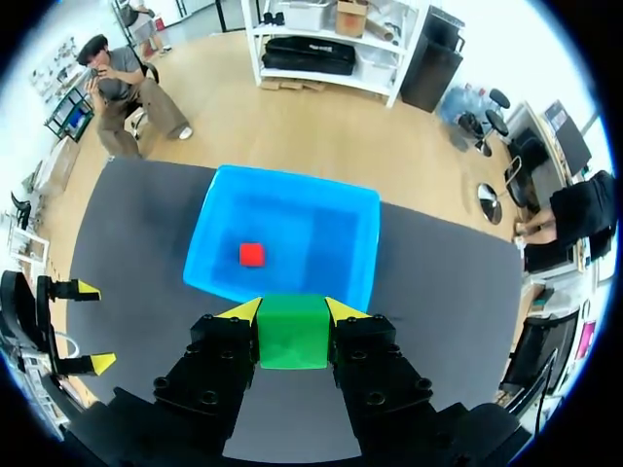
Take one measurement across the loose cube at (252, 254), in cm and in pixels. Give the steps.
Physical span ≈ 3.5 cm
Endpoints: (239, 254), (265, 254)
Apparent span = 265 - 239 = 26 px
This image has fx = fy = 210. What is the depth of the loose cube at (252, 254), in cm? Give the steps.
Distance = focal length × physical span / apparent span = 210 × 3.5 / 26 = 28.3 cm
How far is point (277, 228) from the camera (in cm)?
31.1
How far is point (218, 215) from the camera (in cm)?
28.3
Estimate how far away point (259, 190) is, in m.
0.300
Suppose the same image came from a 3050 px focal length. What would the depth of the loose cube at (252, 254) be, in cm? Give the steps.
Distance = focal length × physical span / apparent span = 3050 × 3.5 / 26 = 410.6 cm
